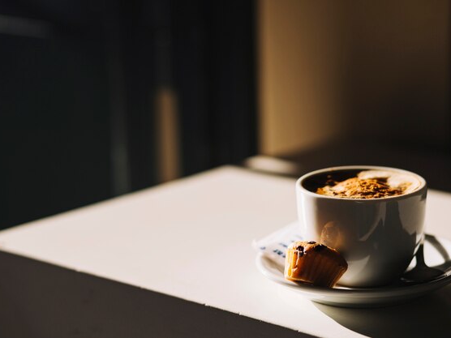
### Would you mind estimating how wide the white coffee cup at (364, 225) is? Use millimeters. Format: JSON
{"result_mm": 93}

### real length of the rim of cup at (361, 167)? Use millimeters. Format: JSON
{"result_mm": 95}

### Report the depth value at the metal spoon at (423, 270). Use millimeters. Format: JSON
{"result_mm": 680}

